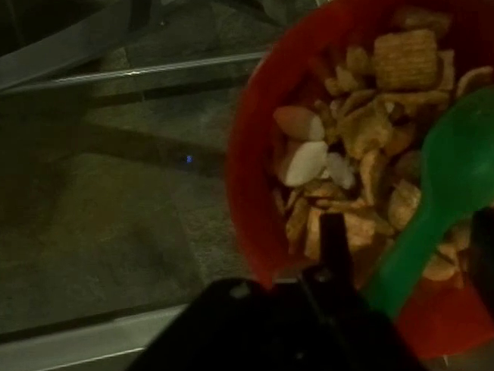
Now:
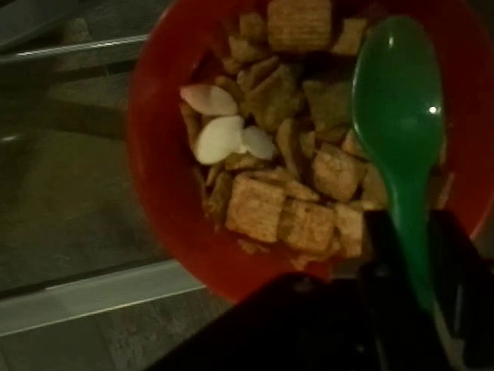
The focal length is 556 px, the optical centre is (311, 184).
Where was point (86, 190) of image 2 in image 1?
[118, 213]
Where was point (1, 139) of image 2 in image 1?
[41, 160]
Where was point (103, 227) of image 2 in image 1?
[133, 249]
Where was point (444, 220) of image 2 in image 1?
moved
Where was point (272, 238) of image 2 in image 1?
hidden
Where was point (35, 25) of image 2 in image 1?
[81, 53]
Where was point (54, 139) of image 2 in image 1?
[89, 163]
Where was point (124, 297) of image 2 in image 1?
hidden
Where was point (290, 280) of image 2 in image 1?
on the gripper
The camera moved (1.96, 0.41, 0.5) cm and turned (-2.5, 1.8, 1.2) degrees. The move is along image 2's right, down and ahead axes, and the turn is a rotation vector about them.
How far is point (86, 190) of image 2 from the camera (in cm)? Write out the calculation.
Same point in image 1: (118, 213)
Lens distortion: small
Corrected for the turn = (118, 213) rotated by (2.5, -1.8, -1.2) degrees = (99, 193)
Shift in x = 99 - 86 = 13 px
Pixels from centre = 99 - 311 = -212 px
Depth = (focal length * move right - pixels from centre * move ahead) / shift = (556 * 1.96 - (-212) * 0.5) / 13 = (1089.76 - (-106)) / 13 = 1195.76 / 13 = 92.0 cm
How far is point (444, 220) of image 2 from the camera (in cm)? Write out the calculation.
Same point in image 1: it moved, so can't triangulate
Depth by eye ≈ 15.9 cm
